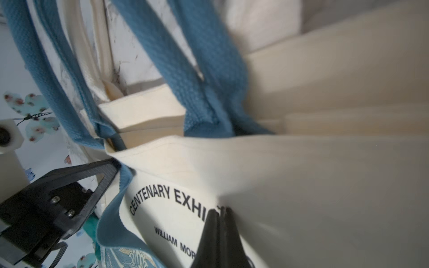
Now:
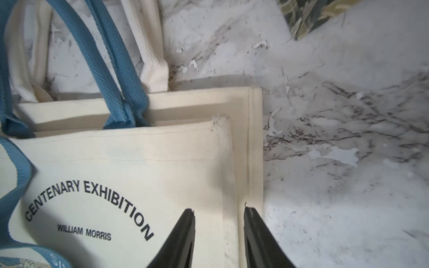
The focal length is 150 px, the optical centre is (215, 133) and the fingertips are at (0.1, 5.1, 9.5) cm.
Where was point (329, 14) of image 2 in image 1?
out of view
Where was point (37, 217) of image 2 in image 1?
[138, 213]
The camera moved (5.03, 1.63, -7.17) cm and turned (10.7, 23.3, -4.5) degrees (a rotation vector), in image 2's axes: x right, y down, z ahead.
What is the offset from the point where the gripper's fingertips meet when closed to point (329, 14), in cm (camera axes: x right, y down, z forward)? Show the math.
In image 1: out of view, so can't triangulate
Estimated depth: about 10.5 cm
Right of the camera: about 8.0 cm
Down from the camera: about -7.8 cm
From the fingertips = (right, down, depth) - fingertips = (8.0, -7.8, 10.5) - (0.1, 5.1, 9.5) = (7.9, -12.9, 1.0) cm
Between the fingers? no
